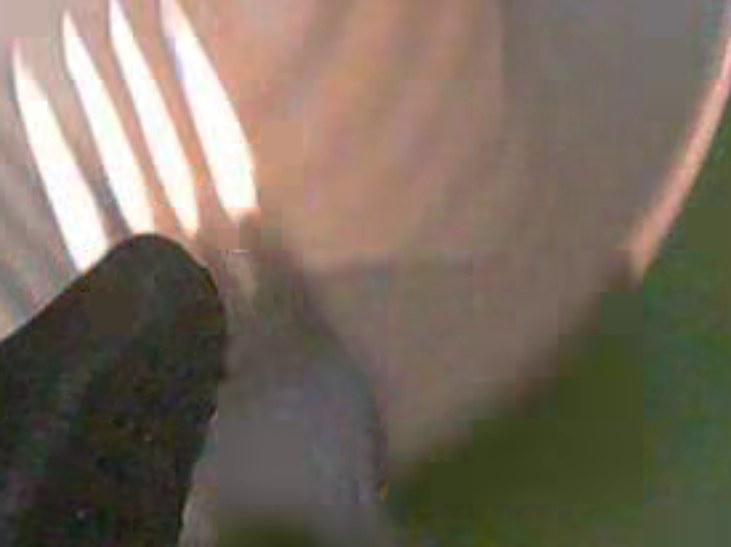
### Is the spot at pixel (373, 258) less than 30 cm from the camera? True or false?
true

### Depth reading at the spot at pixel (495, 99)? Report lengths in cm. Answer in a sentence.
The camera is 14.0 cm from the spot at pixel (495, 99).

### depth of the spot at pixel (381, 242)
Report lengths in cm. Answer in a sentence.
The spot at pixel (381, 242) sits about 14.3 cm away.

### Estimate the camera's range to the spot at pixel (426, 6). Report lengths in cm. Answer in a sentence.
The depth is 14.5 cm.

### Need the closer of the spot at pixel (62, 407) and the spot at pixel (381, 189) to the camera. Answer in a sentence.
I'd say the spot at pixel (62, 407).

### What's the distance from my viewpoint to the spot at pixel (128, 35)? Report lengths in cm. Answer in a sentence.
I'd estimate 14.9 cm.

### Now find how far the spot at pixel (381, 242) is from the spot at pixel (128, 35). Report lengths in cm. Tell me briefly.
Roughly 4.5 cm in a straight line.

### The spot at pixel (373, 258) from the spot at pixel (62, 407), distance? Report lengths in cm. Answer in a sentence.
The distance is about 7.0 cm.

